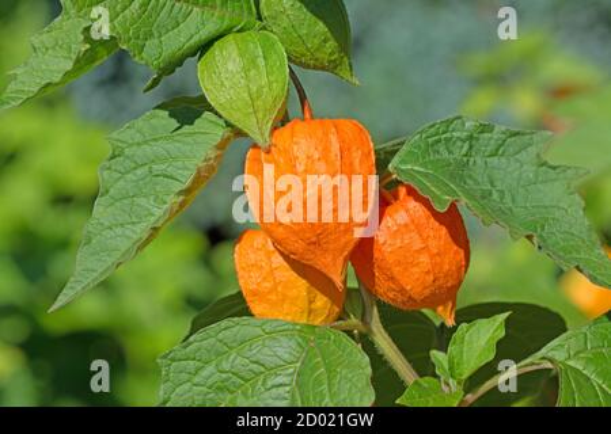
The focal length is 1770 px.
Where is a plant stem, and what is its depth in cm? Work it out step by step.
Location: (384, 339)
Edges: (359, 286), (409, 384)
Size in the image = √((409 - 359)² + (384 - 286)²) = 110 px
Physical size ≈ 3.8 cm
Distance from the camera = focal length × physical size / size in the image = 1770 × 3.8 / 110 = 61.1 cm
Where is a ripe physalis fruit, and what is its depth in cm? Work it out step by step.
Location: (307, 195)
Edges: (312, 120), (317, 269)
Size in the image = √((317 - 312)² + (269 - 120)²) = 149 px
Physical size ≈ 4.6 cm
Distance from the camera = focal length × physical size / size in the image = 1770 × 4.6 / 149 = 54.6 cm
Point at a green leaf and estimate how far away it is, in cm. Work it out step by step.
Location: (266, 366)
Edges: (160, 364), (369, 369)
Size in the image = √((369 - 160)² + (369 - 364)²) = 209 px
Physical size ≈ 6.8 cm
Distance from the camera = focal length × physical size / size in the image = 1770 × 6.8 / 209 = 57.6 cm
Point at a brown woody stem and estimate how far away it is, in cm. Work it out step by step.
Location: (302, 95)
Edges: (291, 67), (310, 118)
Size in the image = √((310 - 291)² + (118 - 67)²) = 54 px
Physical size ≈ 1.8 cm
Distance from the camera = focal length × physical size / size in the image = 1770 × 1.8 / 54 = 59.0 cm
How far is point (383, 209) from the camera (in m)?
0.578
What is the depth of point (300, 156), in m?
0.549
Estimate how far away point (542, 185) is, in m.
0.581
